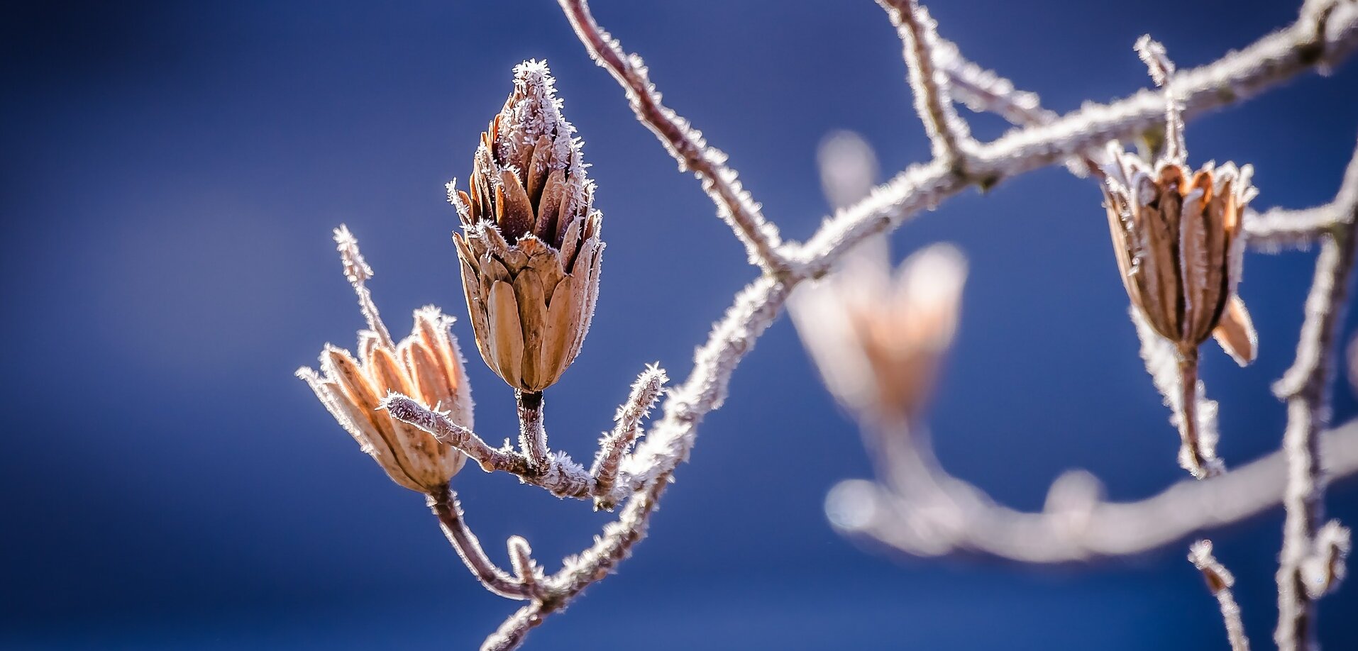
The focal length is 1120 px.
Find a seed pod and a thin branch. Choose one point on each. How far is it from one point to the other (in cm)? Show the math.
Seed pod: at (530, 237), depth: about 19.5 cm
Thin branch: at (496, 459), depth: about 20.9 cm
Gap in the image plane: about 4.1 cm
Depth gap = 20.9 - 19.5 = 1.4 cm
Straight-line distance = sqrt(gap in the image plane^2 + depth gap^2) = sqrt(4.1^2 + 1.4^2) = 4.3 cm
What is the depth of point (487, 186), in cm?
19.8
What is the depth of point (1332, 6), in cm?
28.9
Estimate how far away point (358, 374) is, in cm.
22.7
